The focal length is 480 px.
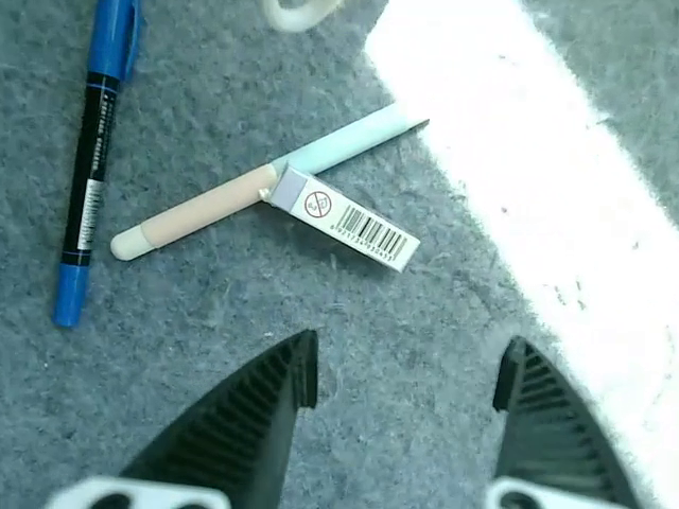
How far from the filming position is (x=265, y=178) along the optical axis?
191mm

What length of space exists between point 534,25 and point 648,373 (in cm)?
16.2

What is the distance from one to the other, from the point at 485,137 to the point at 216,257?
0.410 feet

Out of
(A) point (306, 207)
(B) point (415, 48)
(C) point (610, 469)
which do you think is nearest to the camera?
(C) point (610, 469)

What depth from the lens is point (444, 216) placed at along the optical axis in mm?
206

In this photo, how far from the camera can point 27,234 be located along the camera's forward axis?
194mm

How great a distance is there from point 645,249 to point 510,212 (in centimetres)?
6.4

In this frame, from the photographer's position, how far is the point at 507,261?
208 mm

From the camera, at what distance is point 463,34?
0.672 feet

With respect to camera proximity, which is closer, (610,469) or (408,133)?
(610,469)

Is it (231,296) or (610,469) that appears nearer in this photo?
(610,469)

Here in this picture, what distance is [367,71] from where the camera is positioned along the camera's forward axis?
0.664 feet

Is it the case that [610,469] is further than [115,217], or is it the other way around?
[115,217]

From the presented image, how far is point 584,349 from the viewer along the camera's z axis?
0.212 metres

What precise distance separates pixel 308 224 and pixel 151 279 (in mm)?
71

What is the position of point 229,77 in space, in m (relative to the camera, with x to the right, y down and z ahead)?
(-0.050, -0.073, 0.199)

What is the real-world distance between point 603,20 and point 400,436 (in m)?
0.201

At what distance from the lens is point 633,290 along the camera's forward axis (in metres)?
0.213

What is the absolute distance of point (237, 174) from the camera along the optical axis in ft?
0.654

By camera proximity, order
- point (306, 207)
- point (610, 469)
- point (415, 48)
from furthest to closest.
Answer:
point (415, 48) → point (306, 207) → point (610, 469)

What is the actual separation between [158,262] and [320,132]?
0.284 feet

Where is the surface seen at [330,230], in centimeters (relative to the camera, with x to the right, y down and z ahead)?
(-0.8, -0.9, 18.5)

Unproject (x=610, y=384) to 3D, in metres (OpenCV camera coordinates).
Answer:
(0.115, 0.058, 0.214)
